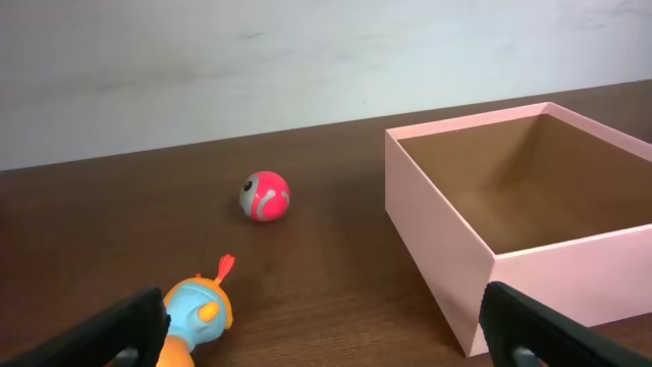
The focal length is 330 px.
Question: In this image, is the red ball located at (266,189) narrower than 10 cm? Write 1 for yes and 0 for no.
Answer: 1

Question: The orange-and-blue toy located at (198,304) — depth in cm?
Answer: 25 cm

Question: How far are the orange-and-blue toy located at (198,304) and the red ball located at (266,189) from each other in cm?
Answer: 16 cm

